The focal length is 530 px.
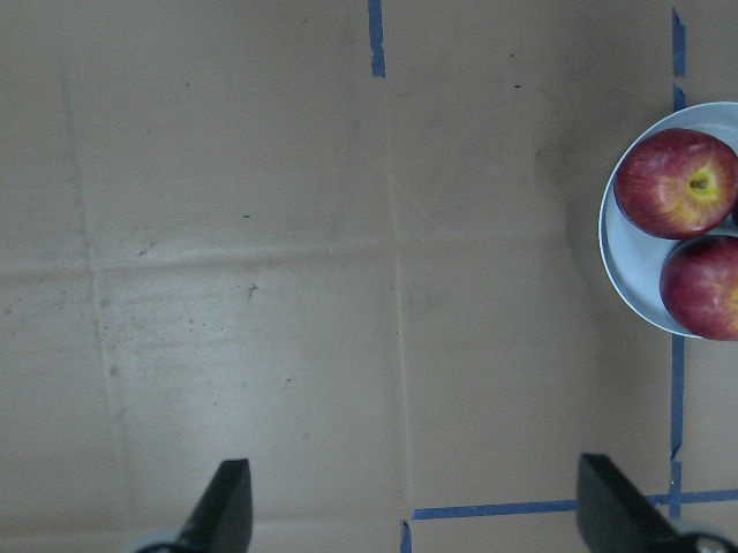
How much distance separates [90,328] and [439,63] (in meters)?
0.360

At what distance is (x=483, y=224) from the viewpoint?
0.434m

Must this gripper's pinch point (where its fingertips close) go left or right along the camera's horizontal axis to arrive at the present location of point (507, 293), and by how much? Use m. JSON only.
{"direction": "right", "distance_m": 0.099}

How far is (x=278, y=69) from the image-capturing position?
1.377 feet

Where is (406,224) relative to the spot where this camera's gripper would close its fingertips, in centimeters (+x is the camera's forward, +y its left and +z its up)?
(27.5, -1.4, 10.0)

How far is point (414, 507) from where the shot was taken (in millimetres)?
467

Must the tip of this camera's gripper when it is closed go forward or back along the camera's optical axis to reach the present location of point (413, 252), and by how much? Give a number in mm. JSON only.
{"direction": "forward", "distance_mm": 278}

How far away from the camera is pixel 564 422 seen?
0.456 meters

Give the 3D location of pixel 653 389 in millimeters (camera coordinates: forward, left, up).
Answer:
(452, -235, -100)

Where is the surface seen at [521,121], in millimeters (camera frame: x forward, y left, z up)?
(424, -116, 120)

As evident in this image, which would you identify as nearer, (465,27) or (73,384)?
(465,27)

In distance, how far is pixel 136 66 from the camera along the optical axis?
420 millimetres

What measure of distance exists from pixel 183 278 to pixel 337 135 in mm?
172

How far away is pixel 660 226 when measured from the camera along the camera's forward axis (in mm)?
377

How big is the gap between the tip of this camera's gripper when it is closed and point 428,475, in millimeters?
326

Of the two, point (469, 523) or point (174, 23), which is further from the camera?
point (469, 523)

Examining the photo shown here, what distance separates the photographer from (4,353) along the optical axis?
1.477 ft

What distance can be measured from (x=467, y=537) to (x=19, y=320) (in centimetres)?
42.8

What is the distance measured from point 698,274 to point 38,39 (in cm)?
53.4

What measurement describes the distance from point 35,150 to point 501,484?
0.478 m

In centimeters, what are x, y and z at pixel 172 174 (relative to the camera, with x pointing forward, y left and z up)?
(43.0, 16.4, 8.0)

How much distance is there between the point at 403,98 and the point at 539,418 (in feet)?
0.953

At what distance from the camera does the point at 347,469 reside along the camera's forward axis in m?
0.462

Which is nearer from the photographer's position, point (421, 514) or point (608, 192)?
point (608, 192)

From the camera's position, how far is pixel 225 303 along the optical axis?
0.444 metres
